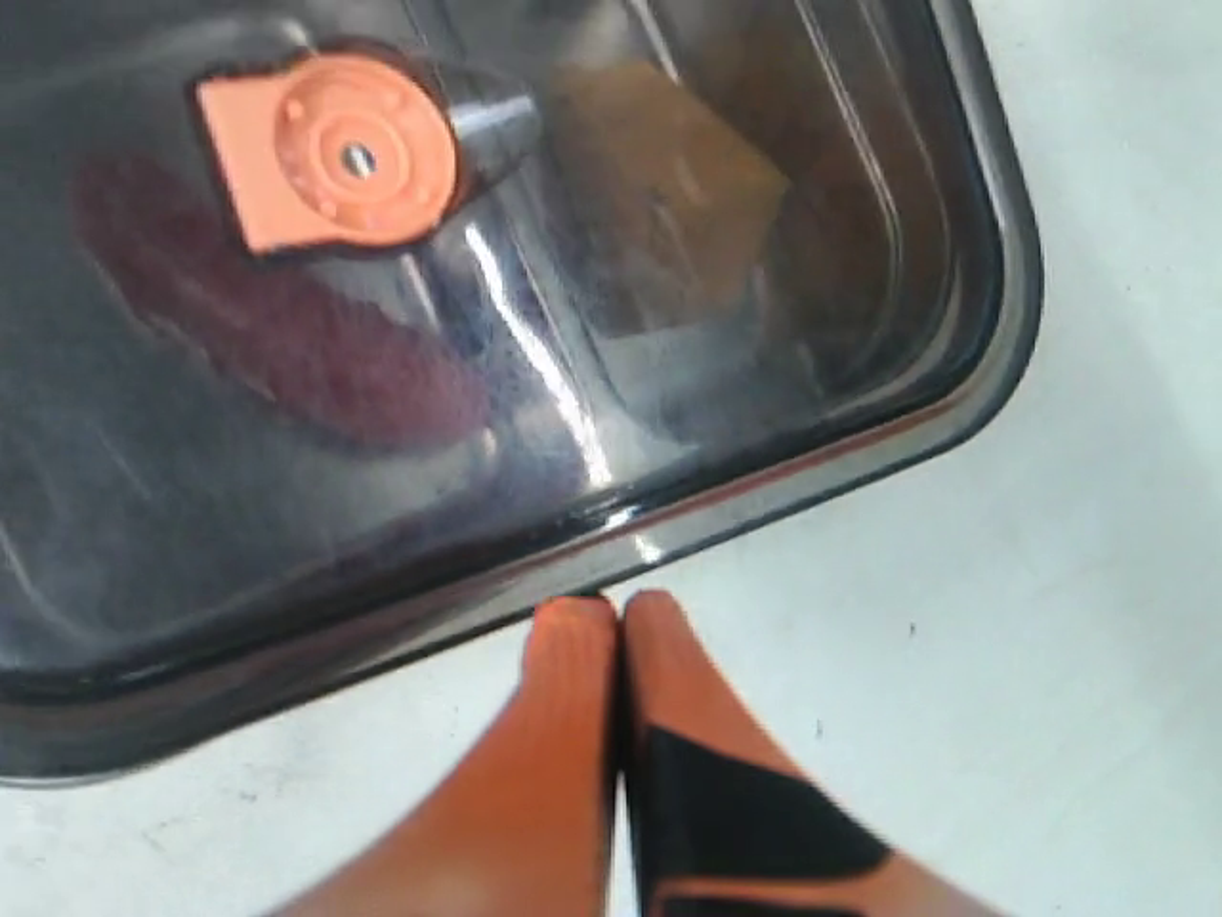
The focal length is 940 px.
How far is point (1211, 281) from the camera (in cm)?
32.3
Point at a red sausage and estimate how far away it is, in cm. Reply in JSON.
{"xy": [375, 381], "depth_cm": 21.3}
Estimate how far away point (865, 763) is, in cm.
25.2
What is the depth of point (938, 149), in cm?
20.3
